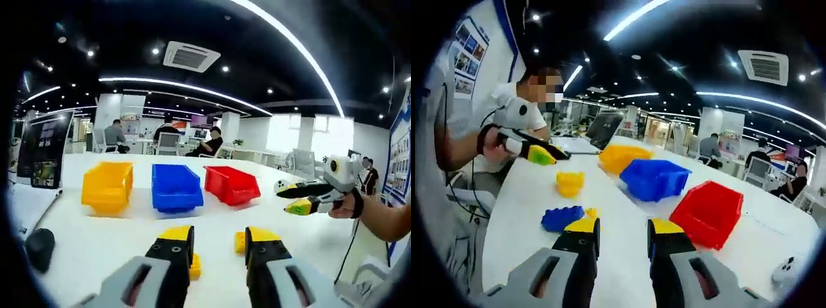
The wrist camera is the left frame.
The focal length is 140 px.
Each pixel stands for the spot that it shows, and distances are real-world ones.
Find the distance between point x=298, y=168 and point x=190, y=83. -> Straight line: 372 cm.
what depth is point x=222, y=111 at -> Its depth is about 595 cm.
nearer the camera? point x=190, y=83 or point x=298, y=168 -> Point x=298, y=168, by the look of it.
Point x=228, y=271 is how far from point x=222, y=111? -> Looks like 642 cm.
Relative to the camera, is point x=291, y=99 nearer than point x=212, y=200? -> no
